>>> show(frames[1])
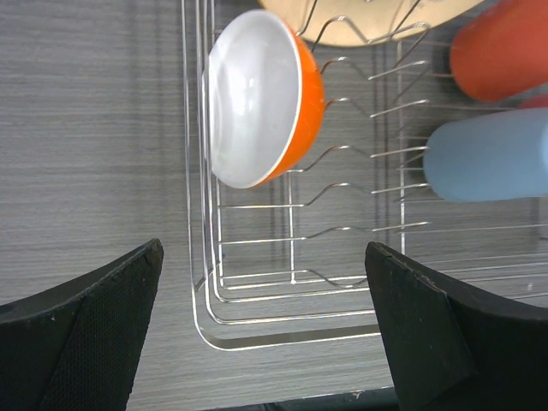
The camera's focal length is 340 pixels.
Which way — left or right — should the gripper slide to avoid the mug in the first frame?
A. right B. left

B.

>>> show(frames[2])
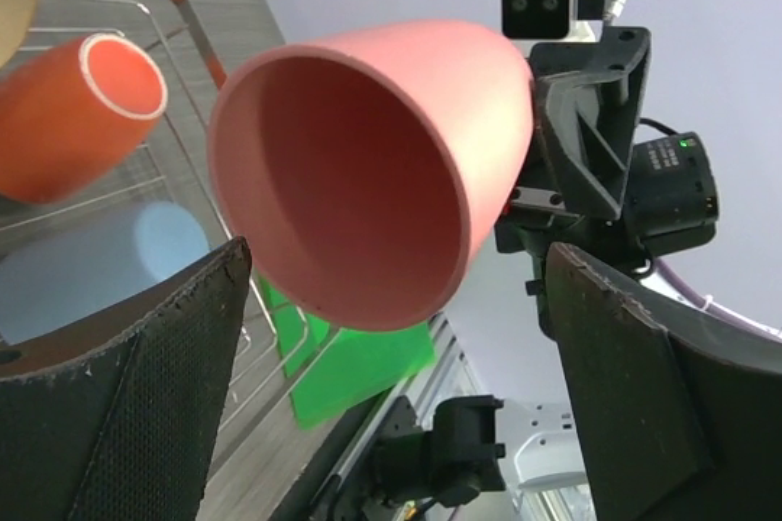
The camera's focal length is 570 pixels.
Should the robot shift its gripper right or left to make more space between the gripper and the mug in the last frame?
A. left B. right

B.

